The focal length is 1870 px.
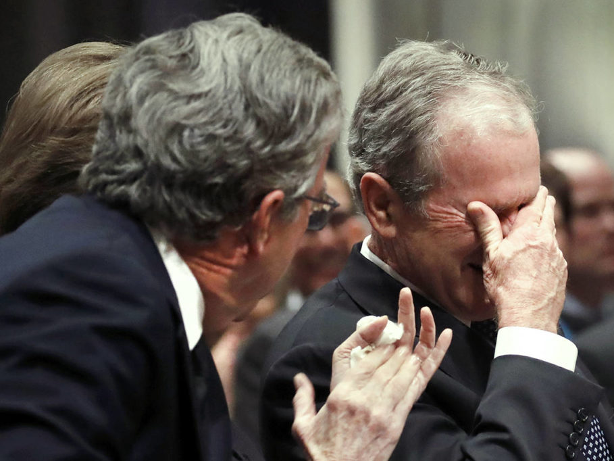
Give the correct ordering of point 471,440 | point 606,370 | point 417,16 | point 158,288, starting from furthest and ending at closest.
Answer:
point 417,16 → point 606,370 → point 471,440 → point 158,288

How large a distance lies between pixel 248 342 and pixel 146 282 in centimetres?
527

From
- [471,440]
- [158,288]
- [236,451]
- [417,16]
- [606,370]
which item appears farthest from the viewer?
[417,16]

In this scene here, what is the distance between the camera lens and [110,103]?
3.01m

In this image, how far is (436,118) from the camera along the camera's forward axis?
3758mm

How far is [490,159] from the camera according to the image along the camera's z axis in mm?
3686

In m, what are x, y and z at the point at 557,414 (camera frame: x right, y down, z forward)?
(0.45, 0.33, 3.36)

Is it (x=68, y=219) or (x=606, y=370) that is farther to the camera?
(x=606, y=370)

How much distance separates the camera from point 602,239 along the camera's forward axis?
357 inches

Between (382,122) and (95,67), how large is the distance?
0.60 m

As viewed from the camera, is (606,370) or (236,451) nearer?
(236,451)

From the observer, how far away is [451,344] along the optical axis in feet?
12.3

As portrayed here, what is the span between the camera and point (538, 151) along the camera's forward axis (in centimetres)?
388

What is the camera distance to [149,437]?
278 centimetres

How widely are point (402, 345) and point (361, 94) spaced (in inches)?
37.7

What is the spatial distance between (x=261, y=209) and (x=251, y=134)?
0.17 metres

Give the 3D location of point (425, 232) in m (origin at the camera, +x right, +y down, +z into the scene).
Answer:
(0.24, 0.00, 3.79)

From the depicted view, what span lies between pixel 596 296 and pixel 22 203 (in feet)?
19.6

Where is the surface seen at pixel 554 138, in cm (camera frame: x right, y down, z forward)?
(165, -61, 1247)

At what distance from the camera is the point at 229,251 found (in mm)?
3060

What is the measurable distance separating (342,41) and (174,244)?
7.56 meters

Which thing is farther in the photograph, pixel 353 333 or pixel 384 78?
pixel 384 78

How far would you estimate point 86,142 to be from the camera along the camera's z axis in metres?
3.56
